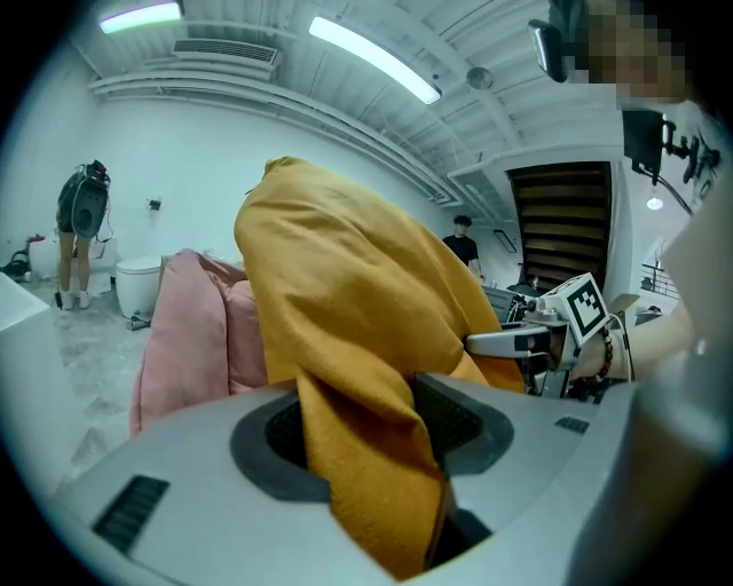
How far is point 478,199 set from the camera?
2.404 m

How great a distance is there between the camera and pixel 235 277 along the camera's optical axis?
12.34 inches

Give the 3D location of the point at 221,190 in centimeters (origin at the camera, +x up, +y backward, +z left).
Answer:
(113.0, -143.0, 169.7)

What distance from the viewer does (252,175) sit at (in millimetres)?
1556

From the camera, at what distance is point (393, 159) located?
78.37 inches

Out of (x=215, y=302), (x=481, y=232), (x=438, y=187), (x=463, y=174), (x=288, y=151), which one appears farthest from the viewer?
(x=481, y=232)

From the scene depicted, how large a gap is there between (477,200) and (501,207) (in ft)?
1.755

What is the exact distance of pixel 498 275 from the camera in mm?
3960

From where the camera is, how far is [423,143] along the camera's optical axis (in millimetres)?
1885

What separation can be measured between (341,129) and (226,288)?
7.592ft

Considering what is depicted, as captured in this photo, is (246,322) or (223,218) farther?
(223,218)

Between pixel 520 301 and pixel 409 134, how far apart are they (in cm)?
239.9

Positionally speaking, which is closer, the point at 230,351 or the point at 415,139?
the point at 230,351

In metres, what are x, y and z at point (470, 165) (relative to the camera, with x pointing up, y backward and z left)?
(1.630, -1.782, -1.293)

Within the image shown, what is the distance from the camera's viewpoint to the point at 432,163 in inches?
87.25

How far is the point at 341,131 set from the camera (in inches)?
64.95

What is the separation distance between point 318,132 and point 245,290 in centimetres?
242.9
